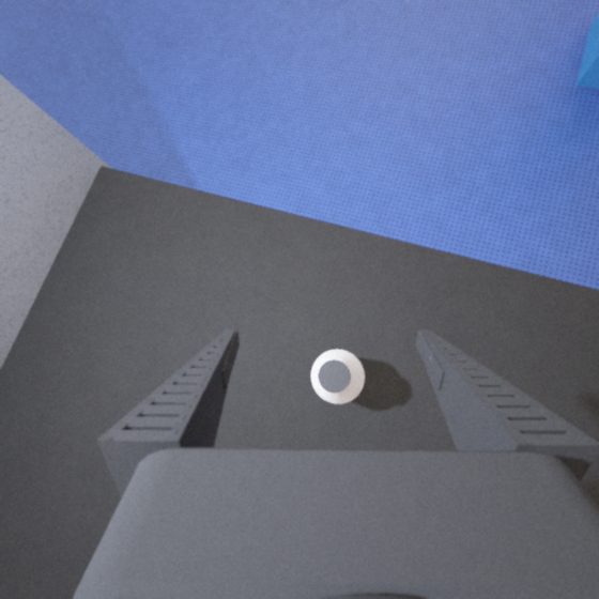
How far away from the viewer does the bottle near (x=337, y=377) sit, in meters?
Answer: The bottle near (x=337, y=377) sits about 0.301 m away.
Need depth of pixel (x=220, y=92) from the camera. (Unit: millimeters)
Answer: Depth: 1735 mm.
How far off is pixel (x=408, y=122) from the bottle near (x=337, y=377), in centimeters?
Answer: Approximately 155.4 cm.
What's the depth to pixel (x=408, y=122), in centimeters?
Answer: That's 149.8 cm.
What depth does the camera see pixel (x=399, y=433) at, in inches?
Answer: Depth: 16.8 in.
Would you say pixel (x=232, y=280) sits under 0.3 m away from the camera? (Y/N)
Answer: N.
